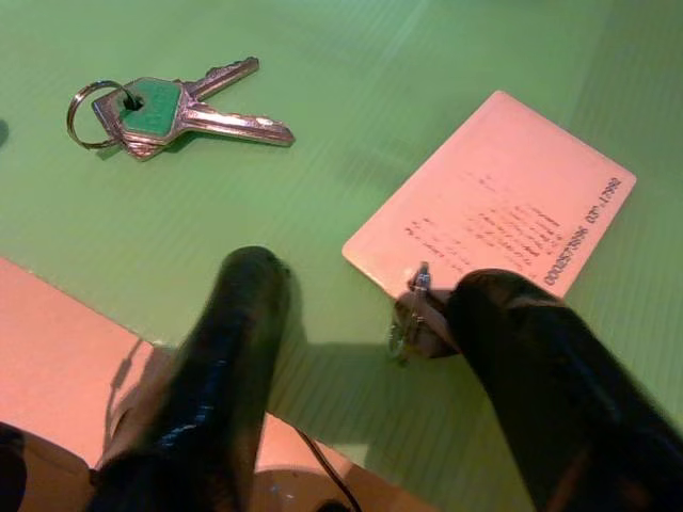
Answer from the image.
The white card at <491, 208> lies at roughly 12.5 centimeters from the camera.
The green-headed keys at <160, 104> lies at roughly 13.0 centimeters from the camera.
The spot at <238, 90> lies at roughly 14.3 centimeters from the camera.
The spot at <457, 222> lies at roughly 12.2 centimeters from the camera.
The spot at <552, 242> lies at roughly 12.2 centimeters from the camera.
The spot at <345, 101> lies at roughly 14.4 centimeters from the camera.
